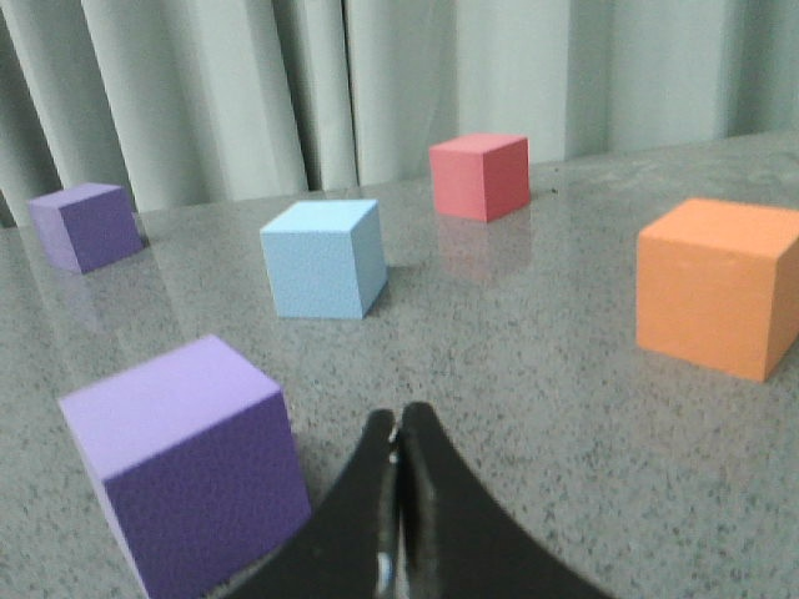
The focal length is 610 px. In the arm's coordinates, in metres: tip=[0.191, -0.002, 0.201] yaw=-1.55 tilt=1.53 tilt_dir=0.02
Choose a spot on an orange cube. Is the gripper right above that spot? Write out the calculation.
Orange cube: pixel (717, 303)
Where the gripper would land: below the picture
Offset right in the picture ≈ 0.133 m
Offset up in the picture ≈ 0.159 m
Picture right, in the arm's axes = (cos(yaw), sin(yaw)) = (cos(-1.55), sin(-1.55)) = (0.021, -1.000)
Picture up, in the arm's axes = (-sin(yaw), cos(yaw)) = (1.000, 0.021)
Move = offset right × picture right + offset up × picture up = 0.133 × (0.021, -1.000) + 0.159 × (1.000, 0.021) = (0.162, -0.130) m
New position = tip + move = (0.191, -0.002) + (0.162, -0.130) = (0.353, -0.132) m
Distance to move = √(0.162² + (-0.130)²) = 0.208 m
Lined up (within 0.02 m)? 0.208 ≥ 0.02, so no
